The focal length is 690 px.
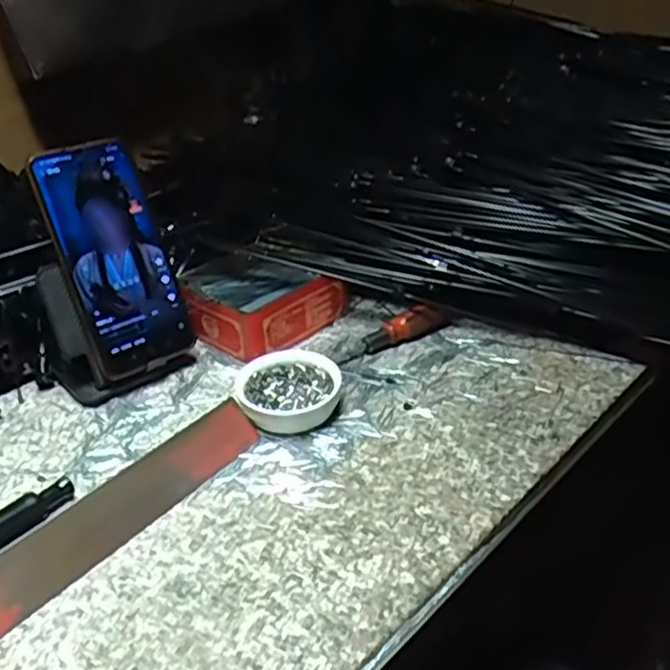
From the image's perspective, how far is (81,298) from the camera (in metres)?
0.500

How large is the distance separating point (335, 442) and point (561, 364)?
7.60 inches

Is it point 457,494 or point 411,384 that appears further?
point 411,384

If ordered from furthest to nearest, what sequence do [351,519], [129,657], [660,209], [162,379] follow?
[162,379] → [660,209] → [351,519] → [129,657]

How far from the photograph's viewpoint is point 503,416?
48.3 centimetres

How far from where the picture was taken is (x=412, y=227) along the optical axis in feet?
1.908

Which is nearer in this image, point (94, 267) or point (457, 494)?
point (457, 494)

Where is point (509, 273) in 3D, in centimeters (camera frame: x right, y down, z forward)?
(13.8, -4.8, 54.7)

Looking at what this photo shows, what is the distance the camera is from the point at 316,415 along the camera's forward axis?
1.543ft

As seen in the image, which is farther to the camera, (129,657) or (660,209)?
(660,209)

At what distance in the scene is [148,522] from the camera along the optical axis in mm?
409

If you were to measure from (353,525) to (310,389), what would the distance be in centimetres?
11.8

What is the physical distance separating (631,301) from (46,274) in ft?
1.408

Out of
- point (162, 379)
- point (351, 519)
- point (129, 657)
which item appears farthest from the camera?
point (162, 379)

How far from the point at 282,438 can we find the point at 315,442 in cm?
2.3

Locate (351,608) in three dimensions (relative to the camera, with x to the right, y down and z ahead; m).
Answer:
(0.008, 0.139, 0.352)

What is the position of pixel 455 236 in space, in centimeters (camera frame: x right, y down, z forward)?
(9.9, -8.1, 57.0)

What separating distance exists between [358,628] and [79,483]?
208mm

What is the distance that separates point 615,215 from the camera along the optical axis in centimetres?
51.0

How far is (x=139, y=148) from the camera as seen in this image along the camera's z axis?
72.5 cm

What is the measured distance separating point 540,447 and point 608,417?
2.42 inches

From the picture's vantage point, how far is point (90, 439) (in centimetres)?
48.2

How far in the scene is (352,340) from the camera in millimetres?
581
